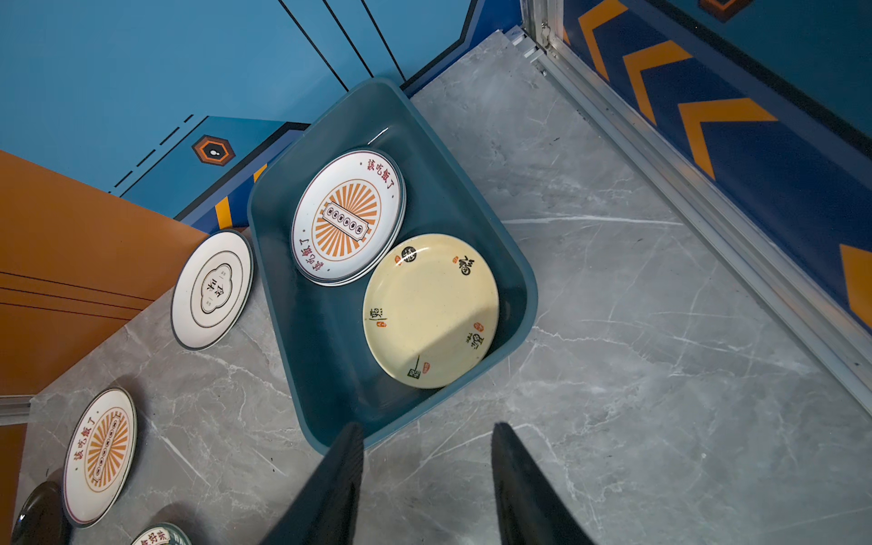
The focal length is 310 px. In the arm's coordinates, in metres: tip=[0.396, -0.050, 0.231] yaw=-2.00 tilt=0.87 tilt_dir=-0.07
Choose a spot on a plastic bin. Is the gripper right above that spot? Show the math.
Plastic bin: at (330, 377)
Spot straight below the gripper: (518, 402)
Gap right in the picture: about -0.199 m
Gap up in the picture: about 0.020 m
Picture right, in the arm's axes = (cos(yaw), sin(yaw)) = (cos(-2.00), sin(-2.00)) = (-0.416, -0.909)
Picture up, in the arm's axes = (-sin(yaw), cos(yaw)) = (0.909, -0.416)
Move = gap right * picture right + gap up * picture up = -0.199 * (-0.416, -0.909) + 0.020 * (0.909, -0.416) = (0.101, 0.173) m
New position = tip + move = (0.396, -0.050) + (0.101, 0.173) = (0.497, 0.123) m
Length of the move = sqrt(0.101^2 + 0.173^2) = 0.200 m
Lined up (within 0.02 m)? 0.200 >= 0.02, so no
